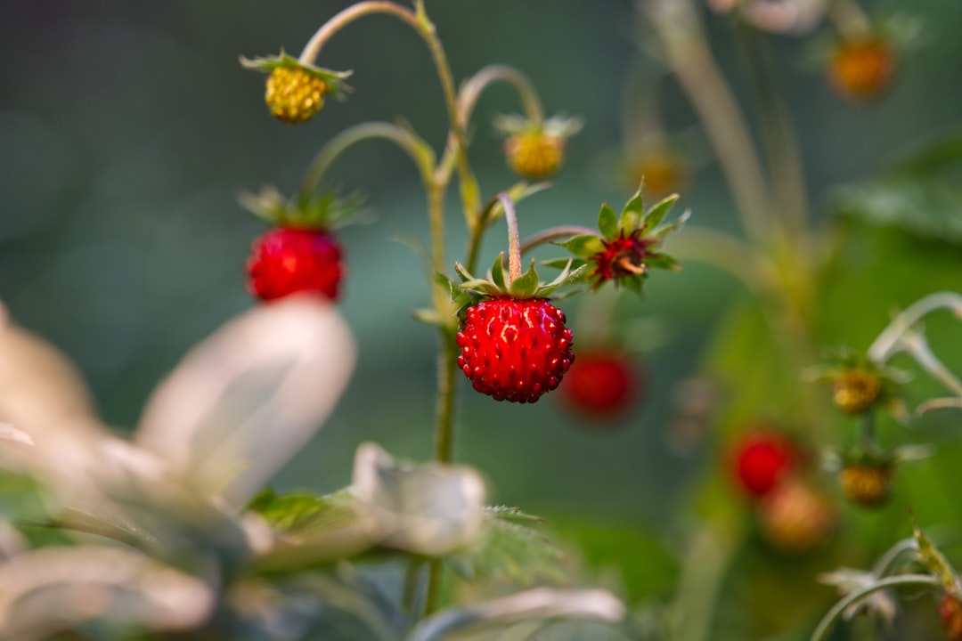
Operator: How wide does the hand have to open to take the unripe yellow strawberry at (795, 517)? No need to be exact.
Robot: 1 cm
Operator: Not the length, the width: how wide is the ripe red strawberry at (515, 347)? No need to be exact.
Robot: 1 cm
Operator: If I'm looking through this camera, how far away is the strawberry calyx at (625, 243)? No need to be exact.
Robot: 16 cm
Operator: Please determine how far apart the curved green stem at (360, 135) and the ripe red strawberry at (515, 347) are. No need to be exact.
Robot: 3 cm
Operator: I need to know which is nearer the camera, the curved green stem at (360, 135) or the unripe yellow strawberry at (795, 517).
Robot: The curved green stem
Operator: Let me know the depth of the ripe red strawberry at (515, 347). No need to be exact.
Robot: 15 cm
